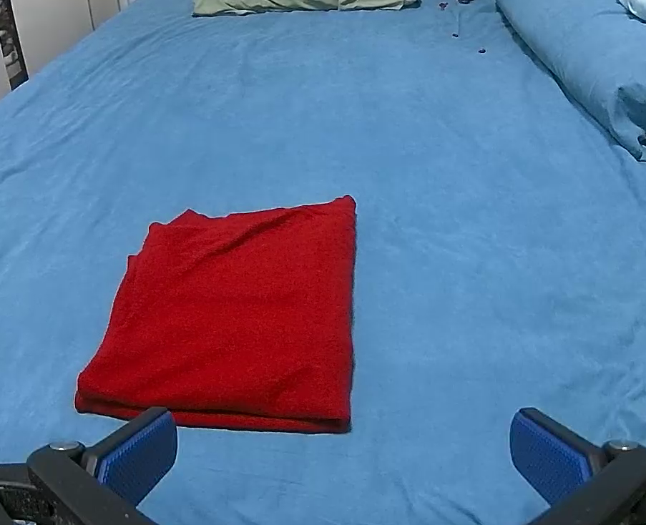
Guess how far the surface at column 566, row 64 is from the lens. [cm] Number only.
85.2
Find the distance between the surface at column 56, row 280 and the camera. [cm] Number only.
56.1
the surface at column 70, row 139 further than 200 centimeters from cam
Reply YES or NO.
NO
Give the depth of the surface at column 2, row 149 relative to the camera. [cm] Number only.
81.5
From where this photo was taken, how far away is the surface at column 579, row 257, in cm? Number only.
56.0
